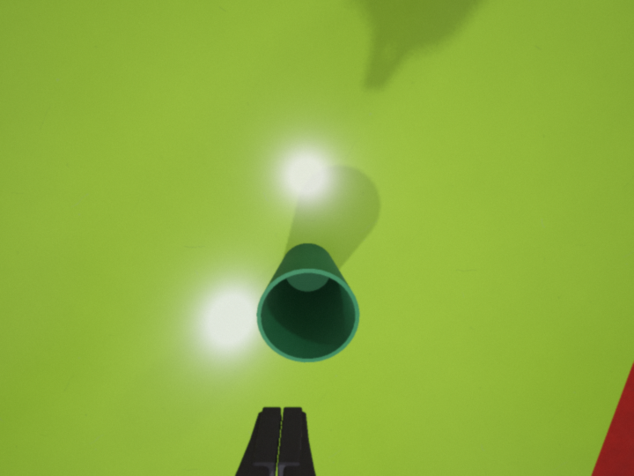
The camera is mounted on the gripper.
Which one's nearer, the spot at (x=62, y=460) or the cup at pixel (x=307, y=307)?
The closer one is the cup at pixel (x=307, y=307).

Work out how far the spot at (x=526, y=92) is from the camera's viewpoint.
31.3 cm, roughly.

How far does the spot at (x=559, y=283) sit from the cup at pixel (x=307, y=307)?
25.1 cm or so.

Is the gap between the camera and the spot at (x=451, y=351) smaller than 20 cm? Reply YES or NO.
NO.

